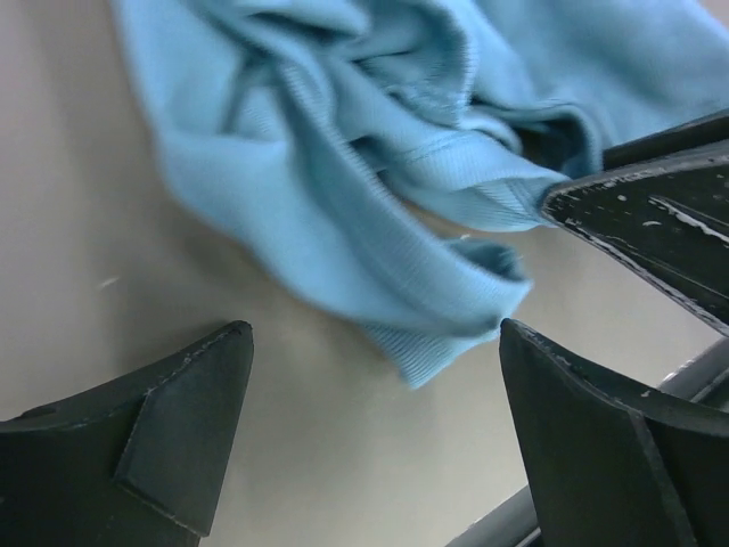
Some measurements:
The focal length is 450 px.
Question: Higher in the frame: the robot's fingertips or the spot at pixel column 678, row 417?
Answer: The robot's fingertips.

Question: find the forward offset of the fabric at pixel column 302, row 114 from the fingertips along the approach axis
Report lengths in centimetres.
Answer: Approximately 3.8 cm.

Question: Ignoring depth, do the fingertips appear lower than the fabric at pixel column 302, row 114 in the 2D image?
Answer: Yes.

